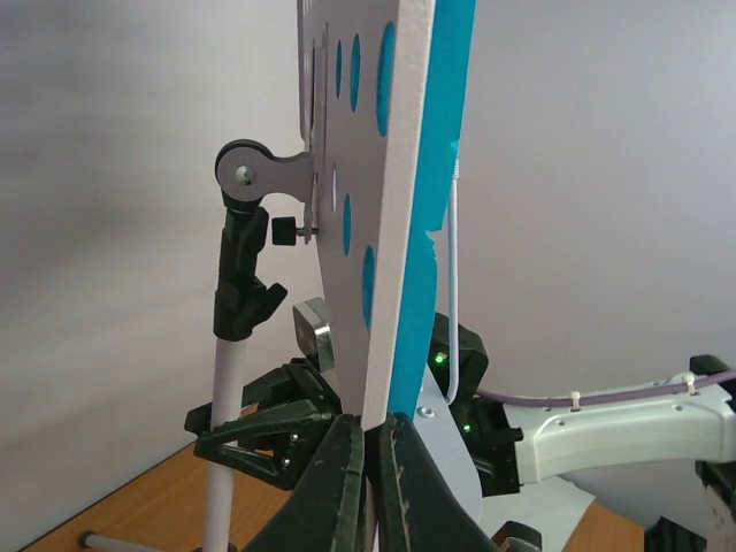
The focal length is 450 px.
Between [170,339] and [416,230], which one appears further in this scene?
[170,339]

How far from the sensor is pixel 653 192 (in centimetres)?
69.9

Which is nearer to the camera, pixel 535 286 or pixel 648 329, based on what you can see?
pixel 648 329

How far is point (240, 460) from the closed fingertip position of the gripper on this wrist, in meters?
0.24

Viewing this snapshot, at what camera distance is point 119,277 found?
0.54 metres

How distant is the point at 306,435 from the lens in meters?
0.30

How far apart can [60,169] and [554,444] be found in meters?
0.53

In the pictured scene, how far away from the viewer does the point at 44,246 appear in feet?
1.51

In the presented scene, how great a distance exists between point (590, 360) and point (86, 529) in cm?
82.5

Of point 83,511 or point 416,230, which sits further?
point 83,511

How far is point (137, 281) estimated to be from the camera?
56.6 cm

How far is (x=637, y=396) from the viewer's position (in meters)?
0.37

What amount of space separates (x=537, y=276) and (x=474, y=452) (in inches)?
21.20

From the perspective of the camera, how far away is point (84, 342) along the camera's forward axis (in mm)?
536

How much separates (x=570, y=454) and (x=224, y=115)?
55.0cm

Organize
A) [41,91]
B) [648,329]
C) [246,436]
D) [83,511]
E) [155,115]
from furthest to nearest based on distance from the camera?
[648,329] → [83,511] → [155,115] → [41,91] → [246,436]

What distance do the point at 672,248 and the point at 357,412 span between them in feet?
2.57

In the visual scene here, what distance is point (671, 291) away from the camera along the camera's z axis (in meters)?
0.71

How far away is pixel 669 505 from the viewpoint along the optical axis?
0.78 metres

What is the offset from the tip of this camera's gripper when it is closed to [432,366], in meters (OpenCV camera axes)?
(0.051, 0.033, 0.251)

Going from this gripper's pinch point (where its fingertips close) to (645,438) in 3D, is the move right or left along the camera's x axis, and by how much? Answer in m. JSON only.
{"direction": "right", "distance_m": 0.222}

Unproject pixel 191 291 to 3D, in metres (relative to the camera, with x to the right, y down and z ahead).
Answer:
(-0.249, 0.020, 0.648)

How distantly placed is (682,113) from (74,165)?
80.4 centimetres

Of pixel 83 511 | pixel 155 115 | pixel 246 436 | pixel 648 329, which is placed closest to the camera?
pixel 246 436

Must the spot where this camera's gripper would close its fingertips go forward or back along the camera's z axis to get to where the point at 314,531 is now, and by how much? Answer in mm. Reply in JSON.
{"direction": "back", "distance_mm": 43}

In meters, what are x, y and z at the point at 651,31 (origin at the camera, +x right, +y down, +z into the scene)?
(0.424, -0.363, 0.657)

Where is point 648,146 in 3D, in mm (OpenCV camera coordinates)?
(440, -203, 690)
